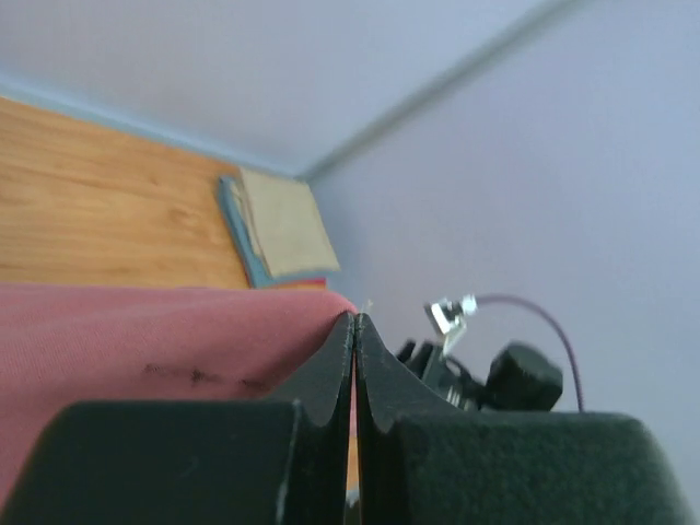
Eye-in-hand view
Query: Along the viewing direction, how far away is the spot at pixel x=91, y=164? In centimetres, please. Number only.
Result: 66.0
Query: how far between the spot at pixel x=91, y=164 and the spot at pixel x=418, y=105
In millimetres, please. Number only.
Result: 668
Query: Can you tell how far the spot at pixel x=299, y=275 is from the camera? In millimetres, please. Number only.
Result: 895
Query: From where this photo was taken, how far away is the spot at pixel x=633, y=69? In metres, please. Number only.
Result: 0.739
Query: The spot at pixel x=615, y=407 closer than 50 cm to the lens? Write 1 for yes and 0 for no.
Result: 0
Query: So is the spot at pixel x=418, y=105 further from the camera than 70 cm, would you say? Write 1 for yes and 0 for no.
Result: 1
